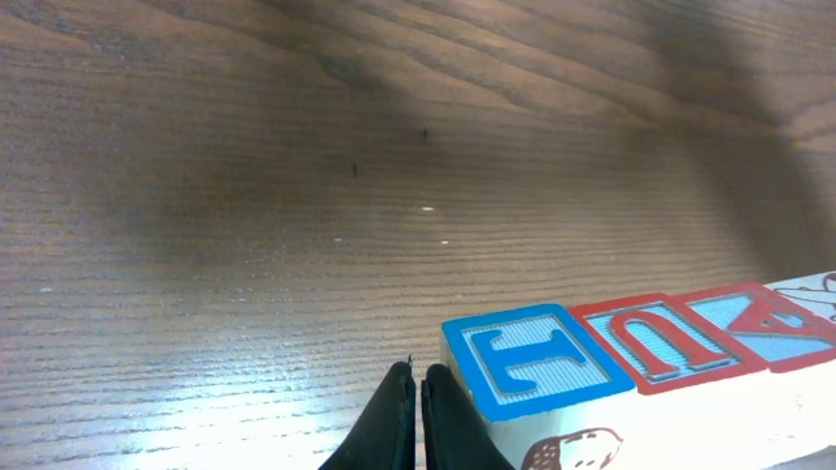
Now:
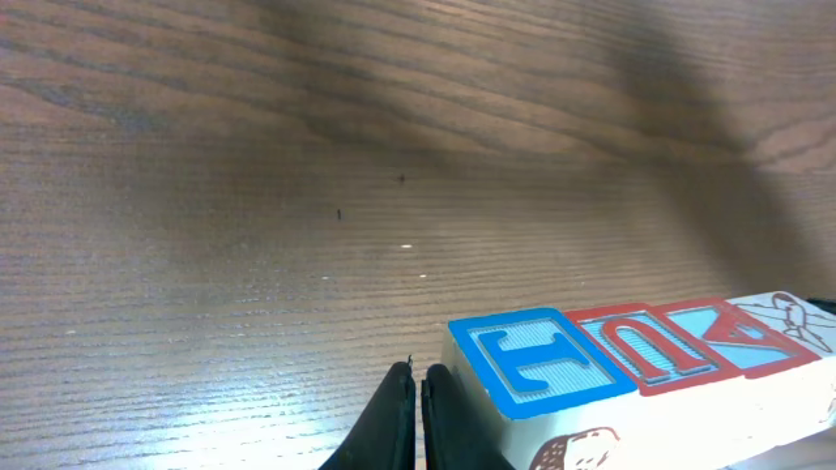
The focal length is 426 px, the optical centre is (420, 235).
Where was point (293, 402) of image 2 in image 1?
[300, 377]
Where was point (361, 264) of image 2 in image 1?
[377, 226]
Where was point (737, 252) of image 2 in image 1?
[767, 233]
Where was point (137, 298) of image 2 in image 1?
[125, 254]
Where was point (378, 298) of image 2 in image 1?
[395, 265]
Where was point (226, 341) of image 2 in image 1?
[226, 306]
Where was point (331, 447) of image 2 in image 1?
[340, 428]
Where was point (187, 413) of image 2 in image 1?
[181, 385]
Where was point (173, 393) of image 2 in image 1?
[165, 363]
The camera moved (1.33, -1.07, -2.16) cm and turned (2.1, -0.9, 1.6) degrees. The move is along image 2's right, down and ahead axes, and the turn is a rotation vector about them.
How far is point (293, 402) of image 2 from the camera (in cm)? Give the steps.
Match in image 1: (300, 377)
Lens distortion: small
With the camera's turn undone = (300, 377) rotated by (-2.1, 0.9, -1.6) degrees = (310, 397)
Shift in x = 310 − 293 = 17 px
Pixels from centre = 310 − 420 = -110 px
Depth = (focal length × move right − pixels from centre × move ahead) / shift = (426 × 1.33 − (-110) × (-2.16)) / 17 = (566.58 − 237.6) / 17 = 328.98 / 17 = 19.4 cm
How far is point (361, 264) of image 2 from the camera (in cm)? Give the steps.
Match in image 1: (377, 226)
Lens distortion: small
With the camera's turn undone = (377, 226) rotated by (-2.1, 0.9, -1.6) degrees = (384, 243)
Shift in x = 384 − 361 = 23 px
Pixels from centre = 384 − 420 = -36 px
Depth = (focal length × move right − pixels from centre × move ahead) / shift = (426 × 1.33 − (-36) × (-2.16)) / 23 = (566.58 − 77.76) / 23 = 488.82 / 23 = 21.3 cm
